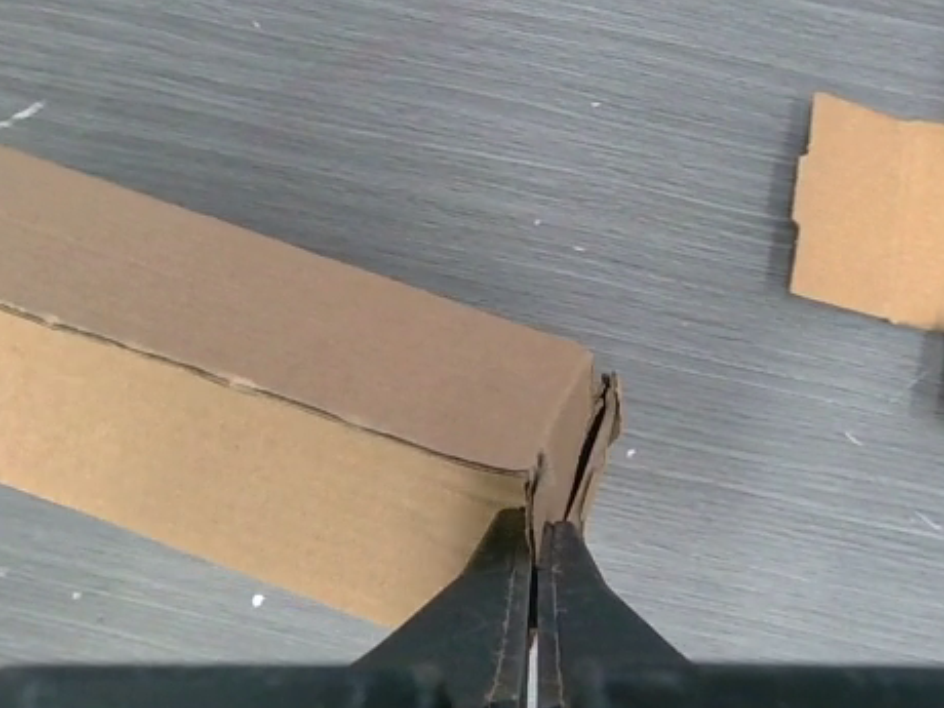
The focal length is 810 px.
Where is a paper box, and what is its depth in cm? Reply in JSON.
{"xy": [321, 427], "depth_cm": 14.3}
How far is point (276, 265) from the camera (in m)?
0.166
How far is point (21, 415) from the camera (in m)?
0.162
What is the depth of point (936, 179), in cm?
34.2
